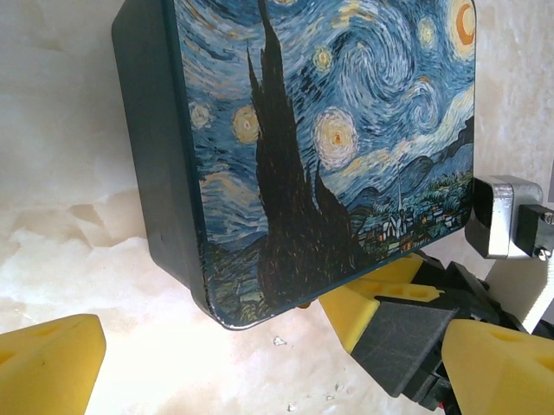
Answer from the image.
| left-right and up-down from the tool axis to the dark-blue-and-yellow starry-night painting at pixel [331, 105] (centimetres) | 2.2 right; 5.1 up |
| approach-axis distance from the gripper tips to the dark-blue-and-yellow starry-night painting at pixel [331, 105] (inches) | 2.5 |
